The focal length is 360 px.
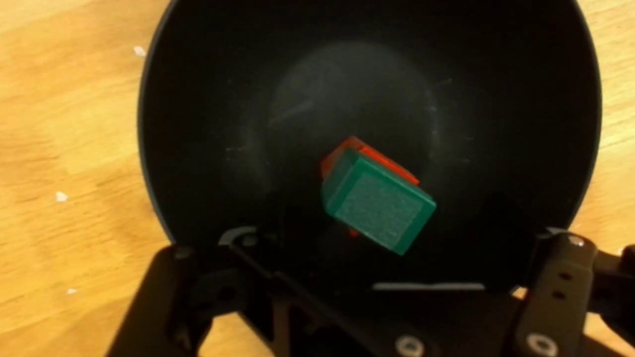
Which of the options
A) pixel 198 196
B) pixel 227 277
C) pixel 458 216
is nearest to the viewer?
pixel 227 277

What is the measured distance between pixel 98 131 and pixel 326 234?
0.134 m

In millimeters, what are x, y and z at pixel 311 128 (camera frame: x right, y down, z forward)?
(-4, -28, 194)

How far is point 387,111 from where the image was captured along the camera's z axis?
0.194 m

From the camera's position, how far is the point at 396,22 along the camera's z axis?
0.177 metres

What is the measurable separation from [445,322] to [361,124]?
12.7 cm

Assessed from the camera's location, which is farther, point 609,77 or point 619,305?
point 609,77

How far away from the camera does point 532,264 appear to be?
0.409ft

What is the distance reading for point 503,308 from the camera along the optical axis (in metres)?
0.088

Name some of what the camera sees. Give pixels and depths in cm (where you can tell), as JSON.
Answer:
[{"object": "red block", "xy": [390, 164]}, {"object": "green block", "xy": [380, 206], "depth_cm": 13.7}]

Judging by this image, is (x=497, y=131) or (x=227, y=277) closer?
(x=227, y=277)

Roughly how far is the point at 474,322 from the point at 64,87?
21.5 cm

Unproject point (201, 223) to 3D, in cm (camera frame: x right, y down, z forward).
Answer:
(-5.3, 1.9, 16.3)

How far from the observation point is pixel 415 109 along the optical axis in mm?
194

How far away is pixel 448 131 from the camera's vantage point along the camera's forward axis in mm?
194

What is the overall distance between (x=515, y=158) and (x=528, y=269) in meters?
0.064

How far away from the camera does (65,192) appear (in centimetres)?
20.2

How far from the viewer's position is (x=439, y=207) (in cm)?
19.6
